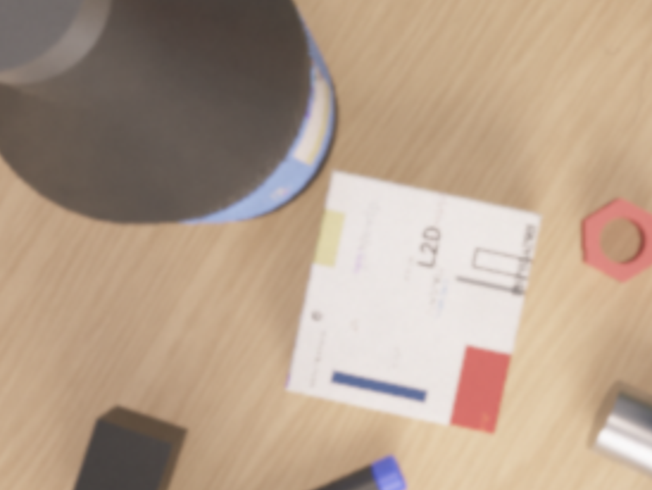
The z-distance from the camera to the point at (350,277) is 47.8cm.
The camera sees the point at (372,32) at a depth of 50.4cm.
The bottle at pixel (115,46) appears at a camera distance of 23.7cm.
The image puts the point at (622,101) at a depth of 49.9cm.
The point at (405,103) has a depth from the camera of 50.3cm.
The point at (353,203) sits 47.8cm from the camera.
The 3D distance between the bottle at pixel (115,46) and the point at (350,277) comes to 24.9cm.
